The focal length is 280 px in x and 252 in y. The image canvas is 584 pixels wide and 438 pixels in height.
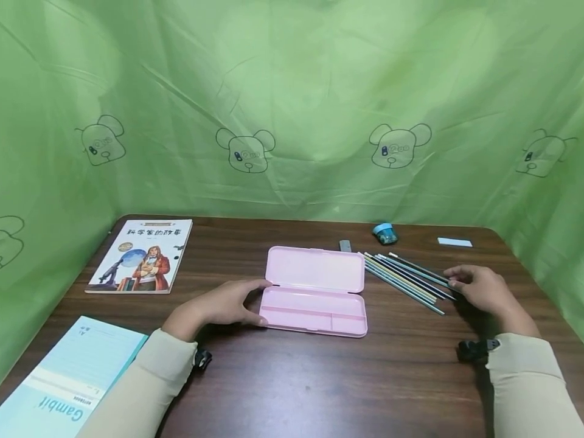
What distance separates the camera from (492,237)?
2.437 ft

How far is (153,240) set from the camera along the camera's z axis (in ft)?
2.188

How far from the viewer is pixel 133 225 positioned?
70.4 cm

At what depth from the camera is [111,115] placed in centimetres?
54.8

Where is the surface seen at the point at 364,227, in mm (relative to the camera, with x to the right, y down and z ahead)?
(191, 26, 765)

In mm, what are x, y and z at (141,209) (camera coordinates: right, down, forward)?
(-400, -27, 730)

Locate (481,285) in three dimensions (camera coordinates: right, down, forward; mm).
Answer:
(342, 134, 532)

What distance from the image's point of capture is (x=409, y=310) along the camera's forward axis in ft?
1.887

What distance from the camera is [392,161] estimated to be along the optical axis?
0.628 meters

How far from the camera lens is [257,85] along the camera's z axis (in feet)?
1.644

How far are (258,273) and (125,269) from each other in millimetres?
291

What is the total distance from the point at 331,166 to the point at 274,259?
0.848 ft

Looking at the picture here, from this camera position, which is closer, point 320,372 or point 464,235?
point 320,372

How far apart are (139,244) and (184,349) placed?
363 mm

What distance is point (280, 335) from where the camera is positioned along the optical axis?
20.55 inches

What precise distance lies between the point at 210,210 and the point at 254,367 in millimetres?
430

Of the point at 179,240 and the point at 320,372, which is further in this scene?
the point at 179,240

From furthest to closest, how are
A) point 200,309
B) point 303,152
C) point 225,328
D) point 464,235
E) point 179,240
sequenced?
point 464,235 → point 179,240 → point 303,152 → point 225,328 → point 200,309

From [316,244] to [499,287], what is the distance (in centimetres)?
35.9

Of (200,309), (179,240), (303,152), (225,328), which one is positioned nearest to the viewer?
(200,309)

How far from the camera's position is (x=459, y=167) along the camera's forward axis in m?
0.639

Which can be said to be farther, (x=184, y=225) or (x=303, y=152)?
(x=184, y=225)

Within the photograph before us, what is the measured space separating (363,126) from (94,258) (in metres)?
0.666
